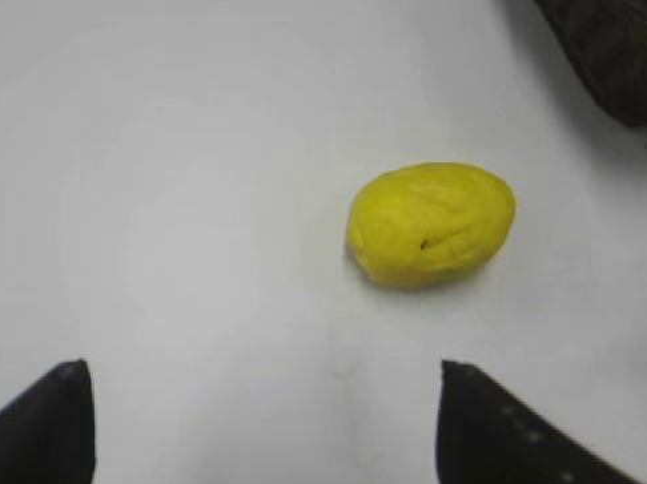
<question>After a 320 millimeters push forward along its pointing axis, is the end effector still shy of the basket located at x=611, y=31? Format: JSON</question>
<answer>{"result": false}</answer>
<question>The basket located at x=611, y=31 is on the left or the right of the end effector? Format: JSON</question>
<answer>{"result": "right"}</answer>
